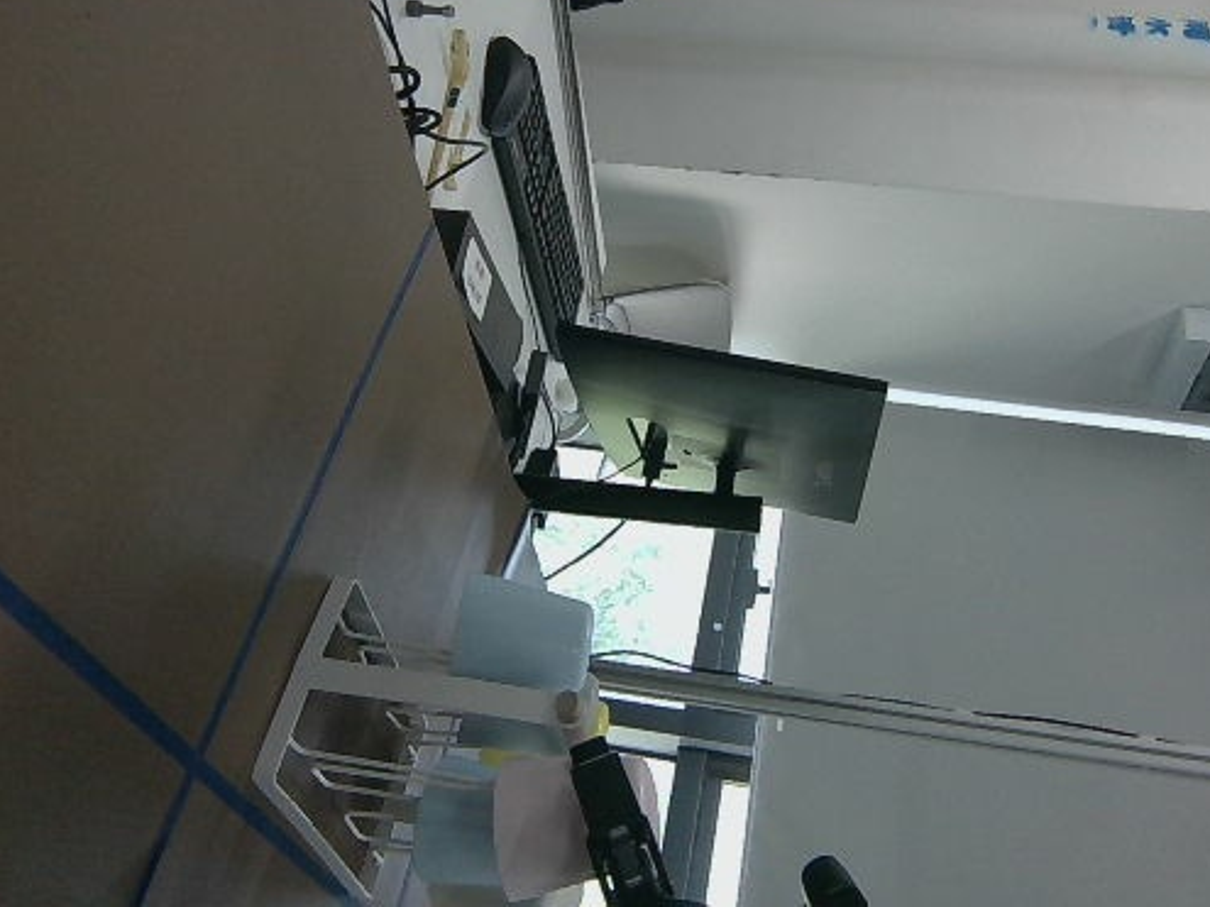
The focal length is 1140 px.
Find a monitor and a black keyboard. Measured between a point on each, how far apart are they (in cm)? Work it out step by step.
Monitor: at (719, 424), depth: about 118.8 cm
Black keyboard: at (514, 106), depth: about 123.4 cm
Gap across the image: about 40.6 cm
Depth gap = 123.4 - 118.8 = 4.6 cm
Total distance = sqrt(gap across the image^2 + depth gap^2) = sqrt(40.6^2 + 4.6^2) = 40.9 cm
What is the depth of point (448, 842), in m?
0.669
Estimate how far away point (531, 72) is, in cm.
125.6
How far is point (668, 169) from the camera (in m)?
2.476
